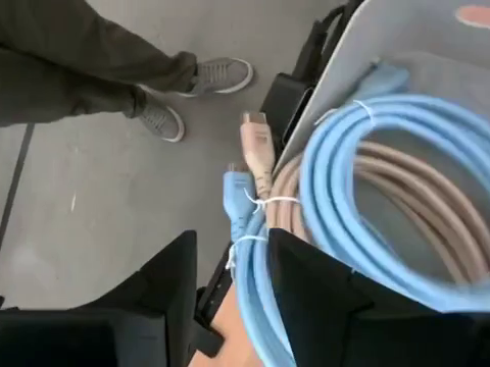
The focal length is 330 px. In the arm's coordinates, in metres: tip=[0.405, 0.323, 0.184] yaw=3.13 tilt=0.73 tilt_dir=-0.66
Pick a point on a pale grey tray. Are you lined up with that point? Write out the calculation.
Pale grey tray: at (401, 41)
Spot straight below the gripper: (301, 228)
Offset right in the picture ≈ 0.041 m
Offset up in the picture ≈ 0.121 m
Picture right, in the arm's axes = (cos(yaw), sin(yaw)) = (cos(3.13), sin(3.13)) = (-1.000, 0.012)
Picture up, in the arm's axes = (-sin(yaw), cos(yaw)) = (-0.012, -1.000)
Move = offset right × picture right + offset up × picture up = 0.041 × (-1.000, 0.012) + 0.121 × (-0.012, -1.000) = (-0.042, -0.121) m
Target = tip + move = (0.405, 0.323) + (-0.042, -0.121) = (0.363, 0.202) m
Length of the move = √((-0.042)² + (-0.121)²) = 0.128 m
Lined up (within 0.02 m)? 0.128 ≥ 0.02, so no
